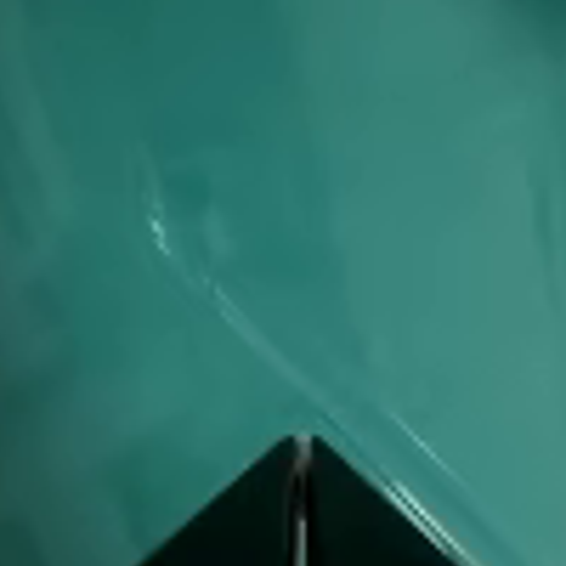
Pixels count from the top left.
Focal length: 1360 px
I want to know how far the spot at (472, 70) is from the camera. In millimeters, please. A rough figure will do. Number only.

345

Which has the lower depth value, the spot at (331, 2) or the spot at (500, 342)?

spot at (331, 2)

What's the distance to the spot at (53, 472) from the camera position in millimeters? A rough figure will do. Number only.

346

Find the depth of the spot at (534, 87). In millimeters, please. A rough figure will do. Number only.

355

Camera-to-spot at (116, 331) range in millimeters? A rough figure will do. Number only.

336

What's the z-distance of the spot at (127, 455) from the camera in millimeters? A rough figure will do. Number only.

353

